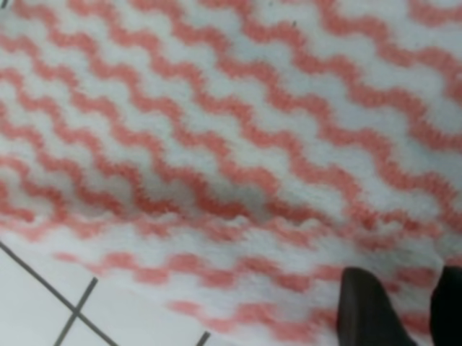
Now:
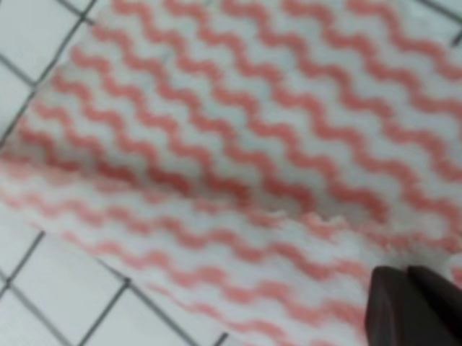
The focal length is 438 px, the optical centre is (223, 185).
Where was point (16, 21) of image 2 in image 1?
out of view
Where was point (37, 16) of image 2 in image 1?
out of view
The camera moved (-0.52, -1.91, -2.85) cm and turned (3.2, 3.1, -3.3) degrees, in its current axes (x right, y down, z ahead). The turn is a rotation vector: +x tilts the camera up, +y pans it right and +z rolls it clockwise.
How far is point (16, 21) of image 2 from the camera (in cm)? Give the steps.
Match in image 1: out of view, so can't triangulate
Depth ≈ 22.3 cm
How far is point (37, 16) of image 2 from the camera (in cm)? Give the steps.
Match in image 1: out of view, so can't triangulate
Depth ≈ 21.9 cm
